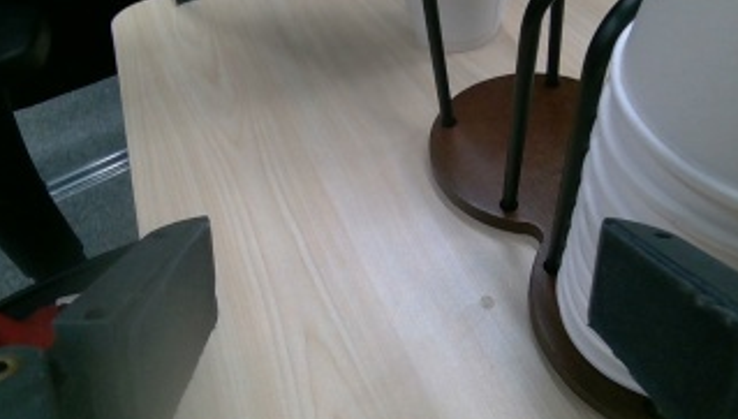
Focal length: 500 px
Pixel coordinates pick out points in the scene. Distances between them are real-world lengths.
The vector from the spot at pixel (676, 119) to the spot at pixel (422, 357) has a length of 14.6 cm.
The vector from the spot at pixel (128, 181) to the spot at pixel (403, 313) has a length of 123.0 cm.
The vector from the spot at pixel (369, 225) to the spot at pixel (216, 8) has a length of 28.1 cm.
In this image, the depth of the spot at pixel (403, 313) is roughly 23.1 cm.
